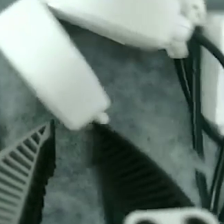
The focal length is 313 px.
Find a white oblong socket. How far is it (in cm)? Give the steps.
Location: (47, 63)
Edges: (6, 8), (96, 120)
Size in pixels = √((96 − 6)² + (120 − 8)²) = 144 px
Real size ≈ 4.7 cm
Depth = focal length × real size ÷ size in pixels = 313 × 4.7 ÷ 144 = 10.2 cm
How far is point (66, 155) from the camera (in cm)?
12.0
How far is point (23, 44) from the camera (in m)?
0.10
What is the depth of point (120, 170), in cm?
9.1
